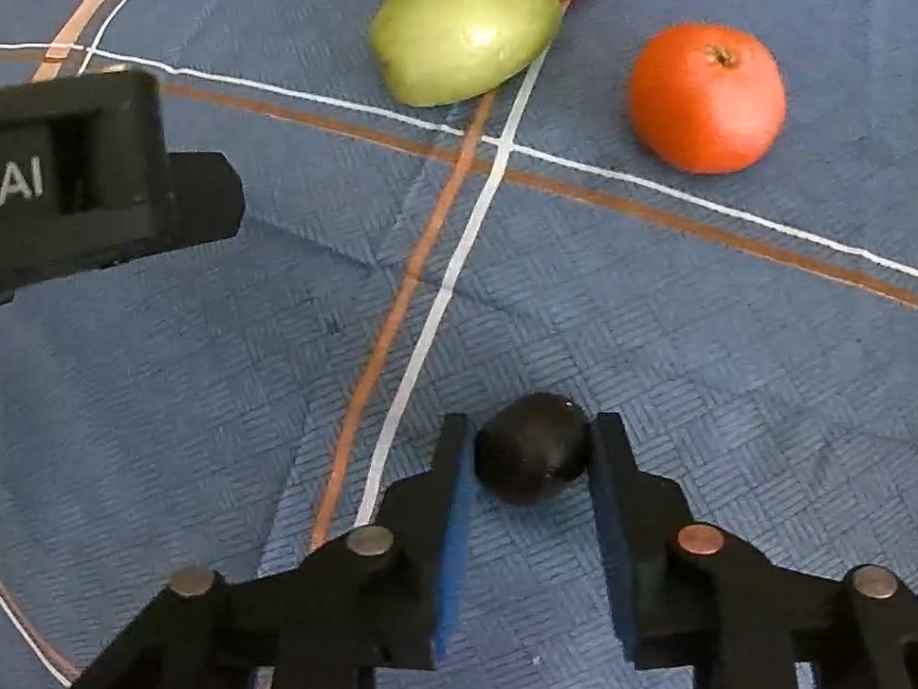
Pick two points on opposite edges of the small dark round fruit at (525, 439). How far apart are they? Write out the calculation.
Physical size ≈ 2.0 cm
Edges: (502, 409), (563, 487)
Size in the image = √((563 - 502)² + (487 - 409)²) = 99 px
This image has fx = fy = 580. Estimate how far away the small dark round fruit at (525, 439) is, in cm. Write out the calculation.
Distance = focal length · physical size / size in the image = 580 · 2.0 / 99 = 11.7 cm
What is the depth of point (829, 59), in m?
0.15
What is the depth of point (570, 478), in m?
0.11
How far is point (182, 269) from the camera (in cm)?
15.2
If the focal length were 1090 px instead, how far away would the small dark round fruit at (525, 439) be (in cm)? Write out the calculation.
Distance = focal length · physical size / size in the image = 1090 · 2.0 / 99 = 22.0 cm
